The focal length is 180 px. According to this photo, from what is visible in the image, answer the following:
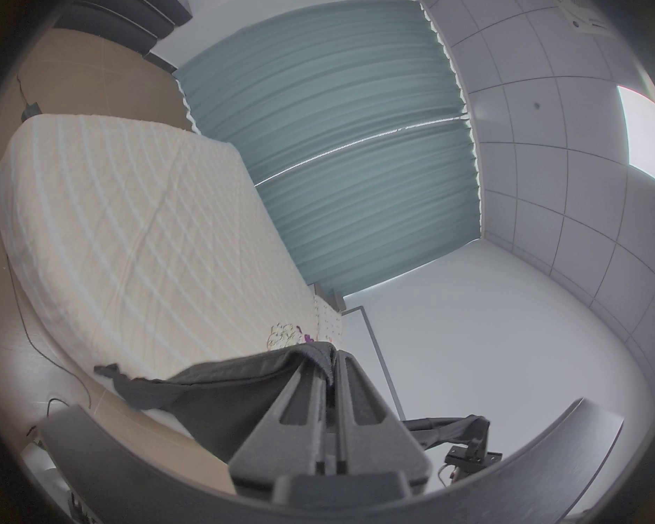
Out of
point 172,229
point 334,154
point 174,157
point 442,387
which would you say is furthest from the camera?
point 334,154

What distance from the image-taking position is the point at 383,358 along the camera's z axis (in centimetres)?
146.0

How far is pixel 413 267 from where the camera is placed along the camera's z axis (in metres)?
2.311

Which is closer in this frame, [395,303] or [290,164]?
[290,164]

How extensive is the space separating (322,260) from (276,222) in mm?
677

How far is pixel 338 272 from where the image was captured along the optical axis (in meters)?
2.239

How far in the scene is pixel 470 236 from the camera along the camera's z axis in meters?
2.171

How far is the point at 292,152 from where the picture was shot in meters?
1.559

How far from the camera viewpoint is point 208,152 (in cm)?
77.9

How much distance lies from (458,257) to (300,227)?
2066mm

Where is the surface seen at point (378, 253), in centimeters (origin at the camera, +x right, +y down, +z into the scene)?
(62.3, -10.4, 216.2)

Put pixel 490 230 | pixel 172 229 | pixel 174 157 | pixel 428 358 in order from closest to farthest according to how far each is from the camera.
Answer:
pixel 172 229, pixel 174 157, pixel 428 358, pixel 490 230

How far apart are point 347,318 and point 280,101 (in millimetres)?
2338

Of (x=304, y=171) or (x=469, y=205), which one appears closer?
(x=304, y=171)

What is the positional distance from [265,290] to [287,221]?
1.104 metres

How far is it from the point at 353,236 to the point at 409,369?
4.701 feet

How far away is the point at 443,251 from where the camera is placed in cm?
223.6

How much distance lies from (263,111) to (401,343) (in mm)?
2509

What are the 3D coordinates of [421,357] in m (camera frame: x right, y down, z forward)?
(0.787, 0.806, 1.320)

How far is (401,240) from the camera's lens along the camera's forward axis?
2107 millimetres

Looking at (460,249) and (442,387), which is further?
(460,249)

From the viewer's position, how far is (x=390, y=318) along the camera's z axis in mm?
1801

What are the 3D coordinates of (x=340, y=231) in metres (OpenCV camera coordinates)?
(0.142, -0.336, 1.981)
